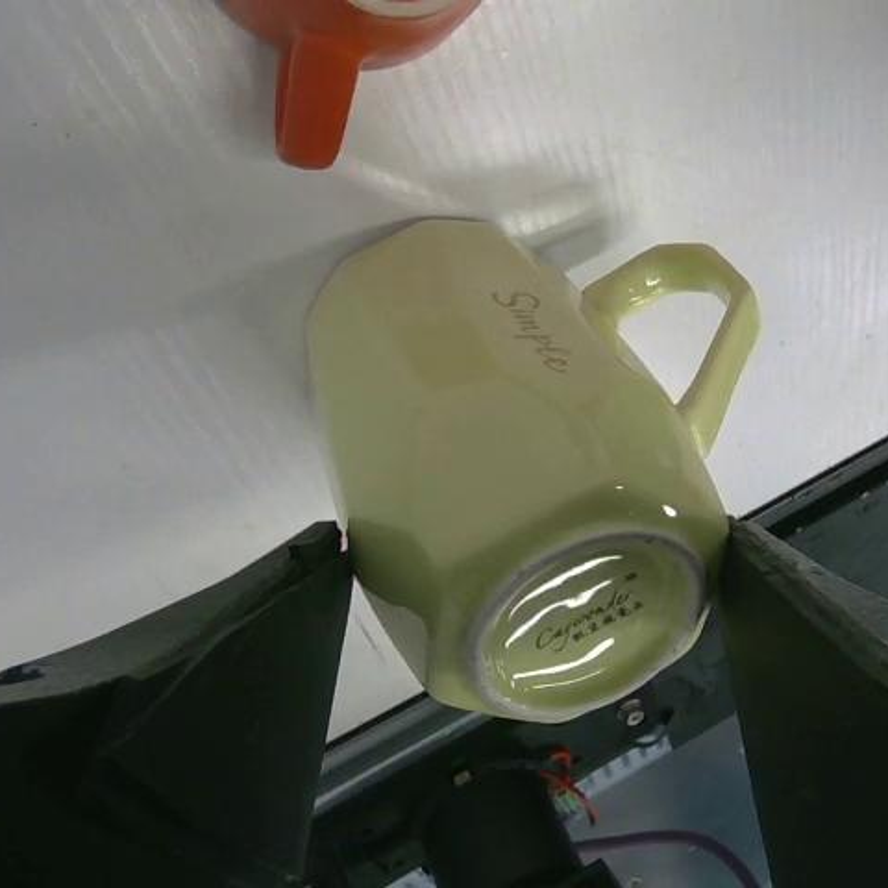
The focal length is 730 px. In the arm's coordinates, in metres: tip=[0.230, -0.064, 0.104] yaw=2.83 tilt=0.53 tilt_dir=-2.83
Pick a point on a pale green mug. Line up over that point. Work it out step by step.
Pale green mug: pixel (530, 504)
Where the gripper would land: (537, 538)
Offset right in the picture ≈ -0.010 m
Offset up in the picture ≈ 0.026 m
Picture right, in the arm's axes = (cos(yaw), sin(yaw)) = (cos(2.83), sin(2.83)) = (-0.952, 0.307)
Picture up, in the arm's axes = (-sin(yaw), cos(yaw)) = (-0.307, -0.952)
Move = offset right × picture right + offset up × picture up = -0.010 × (-0.952, 0.307) + 0.026 × (-0.307, -0.952) = (0.002, -0.028) m
New position = tip + move = (0.230, -0.064) + (0.002, -0.028) = (0.232, -0.092) m
Length of the move = √(0.002² + (-0.028)²) = 0.028 m
Lined up before the move (within 0.02 m)? 0.028 ≥ 0.02, so no
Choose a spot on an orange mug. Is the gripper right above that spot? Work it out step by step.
Orange mug: pixel (328, 37)
Where the gripper would land: (537, 538)
Offset right in the picture ≈ -0.018 m
Offset up in the picture ≈ 0.089 m
Picture right, in the arm's axes = (cos(yaw), sin(yaw)) = (cos(2.83), sin(2.83)) = (-0.952, 0.307)
Picture up, in the arm's axes = (-sin(yaw), cos(yaw)) = (-0.307, -0.952)
Move = offset right × picture right + offset up × picture up = -0.018 × (-0.952, 0.307) + 0.089 × (-0.307, -0.952) = (-0.010, -0.090) m
New position = tip + move = (0.230, -0.064) + (-0.010, -0.090) = (0.220, -0.154) m
Length of the move = √((-0.010)² + (-0.090)²) = 0.091 m
Lined up (within 0.02 m)? 0.091 ≥ 0.02, so no
